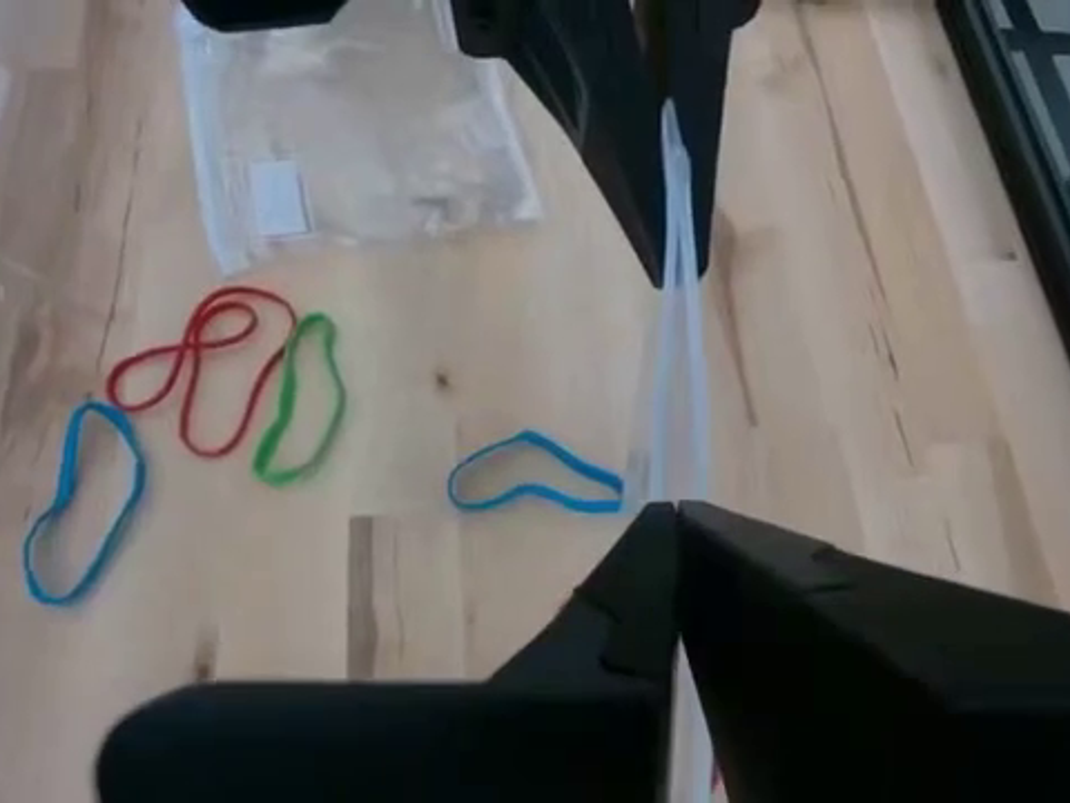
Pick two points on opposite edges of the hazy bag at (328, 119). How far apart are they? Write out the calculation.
Physical size ~ 15.5 cm
Opposite edges: (191, 144), (501, 88)
Apparent size = sqrt((501 - 191)**2 + (144 - 88)**2) = 315 px
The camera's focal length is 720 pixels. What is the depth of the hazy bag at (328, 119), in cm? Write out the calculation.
Depth = focal length * physical size / apparent size = 720 * 15.5 / 315 = 35.4 cm
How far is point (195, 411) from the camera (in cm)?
29.5
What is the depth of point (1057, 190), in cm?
39.7
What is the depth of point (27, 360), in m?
0.29
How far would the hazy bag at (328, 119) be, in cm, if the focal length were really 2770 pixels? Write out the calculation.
Depth = focal length * physical size / apparent size = 2770 * 15.5 / 315 = 136.3 cm
